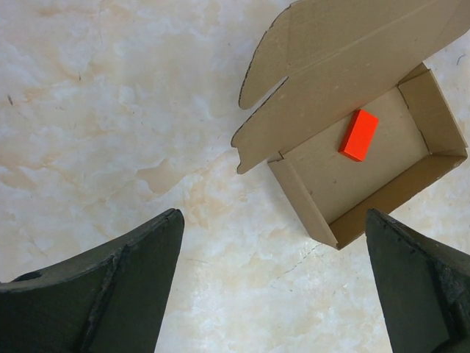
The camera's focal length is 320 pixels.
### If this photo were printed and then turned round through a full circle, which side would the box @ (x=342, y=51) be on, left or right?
right

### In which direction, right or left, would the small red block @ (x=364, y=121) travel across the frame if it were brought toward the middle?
left

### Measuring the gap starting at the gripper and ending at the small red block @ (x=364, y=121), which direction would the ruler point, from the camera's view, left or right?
right

